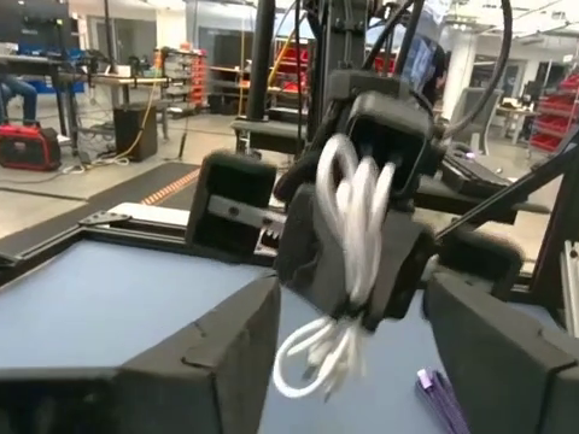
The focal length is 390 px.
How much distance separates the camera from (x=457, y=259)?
22.2 cm

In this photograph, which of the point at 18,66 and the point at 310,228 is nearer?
the point at 310,228

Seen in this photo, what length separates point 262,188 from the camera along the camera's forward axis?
0.23 meters

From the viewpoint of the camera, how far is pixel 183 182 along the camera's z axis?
11.745 ft

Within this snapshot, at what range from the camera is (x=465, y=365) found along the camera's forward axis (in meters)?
0.08

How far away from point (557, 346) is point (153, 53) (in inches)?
202.53

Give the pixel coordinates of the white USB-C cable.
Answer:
[354, 223]

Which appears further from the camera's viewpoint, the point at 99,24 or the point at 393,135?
the point at 99,24

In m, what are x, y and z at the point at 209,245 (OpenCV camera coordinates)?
(-0.048, 0.017, 0.240)

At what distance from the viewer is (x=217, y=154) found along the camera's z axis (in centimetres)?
22.1

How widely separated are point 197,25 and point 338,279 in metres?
5.18

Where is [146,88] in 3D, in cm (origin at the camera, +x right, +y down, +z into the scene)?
(-153.3, -138.6, 434.7)

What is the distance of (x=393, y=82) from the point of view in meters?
0.25

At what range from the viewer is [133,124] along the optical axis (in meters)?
3.98

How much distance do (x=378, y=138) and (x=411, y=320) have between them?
358mm

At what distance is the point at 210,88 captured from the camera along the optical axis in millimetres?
4861

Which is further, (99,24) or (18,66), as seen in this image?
(99,24)

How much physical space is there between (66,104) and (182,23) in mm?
1622
